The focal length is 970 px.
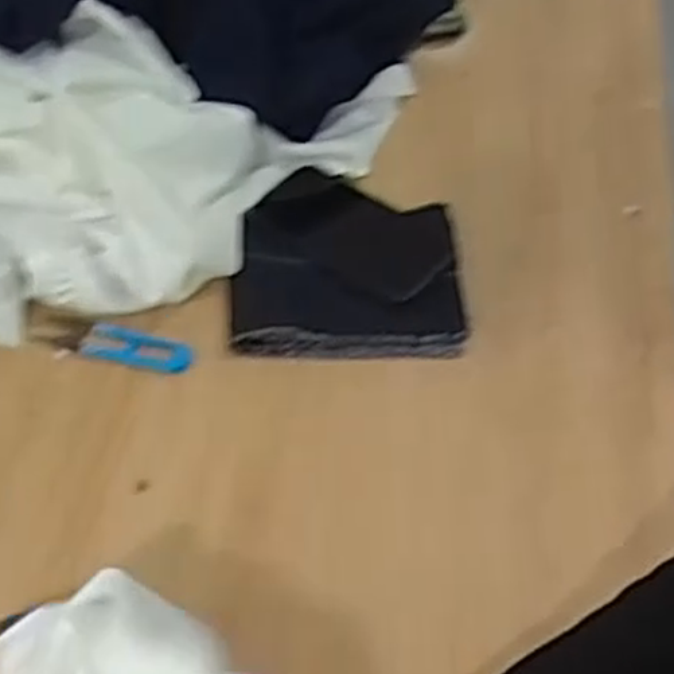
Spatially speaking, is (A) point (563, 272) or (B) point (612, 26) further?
(B) point (612, 26)

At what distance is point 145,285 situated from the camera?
28.01 inches

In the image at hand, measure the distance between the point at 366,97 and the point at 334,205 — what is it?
10.9cm

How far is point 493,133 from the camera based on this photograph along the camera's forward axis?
0.856 m

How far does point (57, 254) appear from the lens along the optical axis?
0.710 m

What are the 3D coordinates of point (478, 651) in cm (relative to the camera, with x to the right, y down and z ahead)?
(7.8, 17.7, 59.3)

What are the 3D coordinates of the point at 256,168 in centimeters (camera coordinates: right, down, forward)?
(-6.5, -13.6, 77.2)

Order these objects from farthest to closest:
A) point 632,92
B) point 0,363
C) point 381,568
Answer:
point 632,92 > point 0,363 > point 381,568

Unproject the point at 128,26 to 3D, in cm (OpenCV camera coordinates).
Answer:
(-15.8, -23.7, 70.9)

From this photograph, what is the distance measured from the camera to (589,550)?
626 millimetres

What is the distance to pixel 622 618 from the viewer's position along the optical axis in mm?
537

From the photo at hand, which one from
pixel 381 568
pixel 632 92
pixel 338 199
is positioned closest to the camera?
pixel 381 568

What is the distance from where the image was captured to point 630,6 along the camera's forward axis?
95.9 centimetres

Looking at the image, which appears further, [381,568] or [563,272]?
[563,272]

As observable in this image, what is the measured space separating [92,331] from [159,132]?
15.6cm

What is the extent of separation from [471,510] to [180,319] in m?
0.241

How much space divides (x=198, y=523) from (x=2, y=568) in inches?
4.90

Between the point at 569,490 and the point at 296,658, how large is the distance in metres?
0.202

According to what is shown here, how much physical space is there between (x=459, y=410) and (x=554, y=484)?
0.077 m

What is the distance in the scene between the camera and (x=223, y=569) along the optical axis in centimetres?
61.1

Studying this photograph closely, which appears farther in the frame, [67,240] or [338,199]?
[338,199]

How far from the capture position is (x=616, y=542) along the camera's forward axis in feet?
2.053

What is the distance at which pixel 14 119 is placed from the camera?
68.7 centimetres
